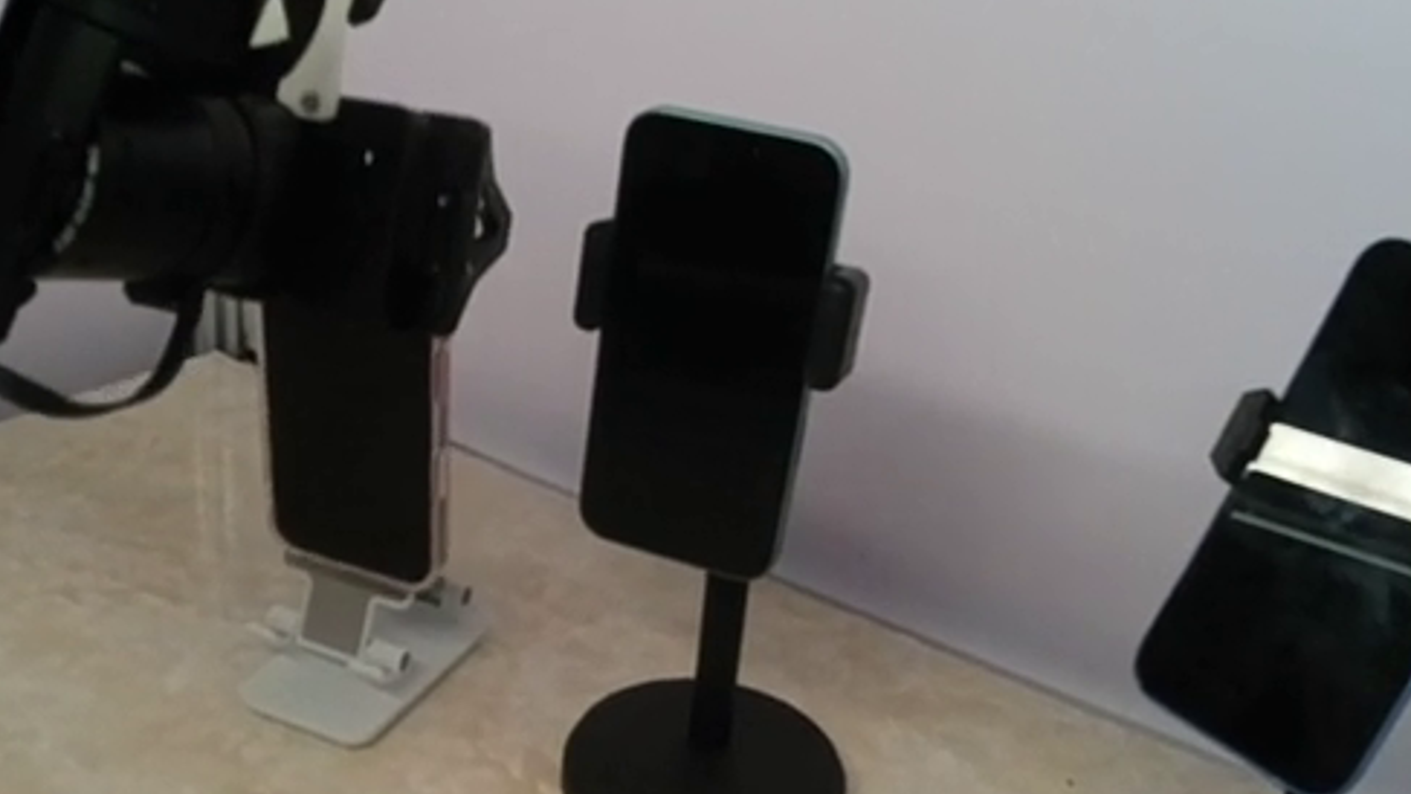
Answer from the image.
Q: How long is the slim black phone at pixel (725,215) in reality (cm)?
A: 14.5 centimeters.
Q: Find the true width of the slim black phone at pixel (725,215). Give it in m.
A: 0.068 meters.
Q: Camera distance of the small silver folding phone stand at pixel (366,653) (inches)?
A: 24.0 inches.
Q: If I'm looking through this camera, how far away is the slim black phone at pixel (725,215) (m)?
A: 0.440 meters.
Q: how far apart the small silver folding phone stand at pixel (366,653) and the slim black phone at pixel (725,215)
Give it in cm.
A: 26.2 centimeters.
